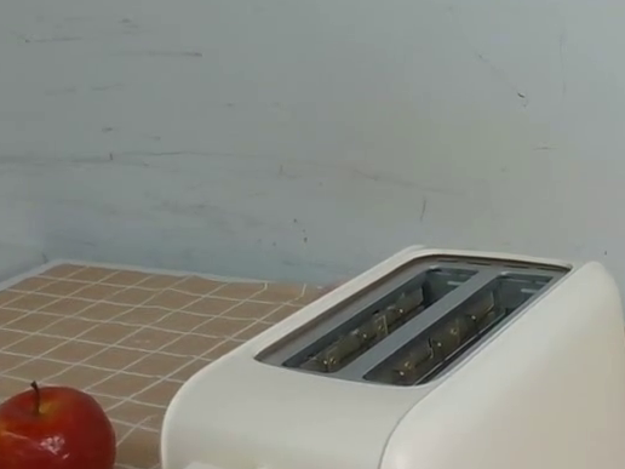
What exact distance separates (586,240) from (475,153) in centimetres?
10.8

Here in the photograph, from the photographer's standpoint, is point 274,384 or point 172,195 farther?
point 172,195

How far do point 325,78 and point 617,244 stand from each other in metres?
0.267

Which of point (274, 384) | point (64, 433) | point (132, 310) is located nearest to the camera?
point (274, 384)

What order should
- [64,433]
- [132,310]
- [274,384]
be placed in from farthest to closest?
[132,310] > [64,433] > [274,384]

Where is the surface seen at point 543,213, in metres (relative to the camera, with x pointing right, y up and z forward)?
(0.175, 0.015, 0.822)

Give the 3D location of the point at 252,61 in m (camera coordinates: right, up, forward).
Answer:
(-0.049, 0.143, 0.915)

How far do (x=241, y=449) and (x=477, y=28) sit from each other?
1.536ft

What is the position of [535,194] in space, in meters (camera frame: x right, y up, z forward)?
(0.169, 0.030, 0.820)

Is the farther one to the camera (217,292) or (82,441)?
(217,292)

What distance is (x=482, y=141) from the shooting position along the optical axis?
0.828 m

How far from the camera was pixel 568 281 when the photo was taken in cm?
51.0

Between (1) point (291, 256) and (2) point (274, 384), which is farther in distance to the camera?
(1) point (291, 256)

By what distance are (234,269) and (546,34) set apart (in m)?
0.372

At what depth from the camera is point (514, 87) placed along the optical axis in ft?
2.623

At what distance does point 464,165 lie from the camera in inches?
33.18

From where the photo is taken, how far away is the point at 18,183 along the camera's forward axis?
1104 mm

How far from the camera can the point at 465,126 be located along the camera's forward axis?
32.74 inches

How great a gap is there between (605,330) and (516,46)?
329 mm

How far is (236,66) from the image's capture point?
0.925 meters

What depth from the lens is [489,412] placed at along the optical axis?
0.437 meters

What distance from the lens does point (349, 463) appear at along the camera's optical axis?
401mm

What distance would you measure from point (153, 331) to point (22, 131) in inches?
11.01
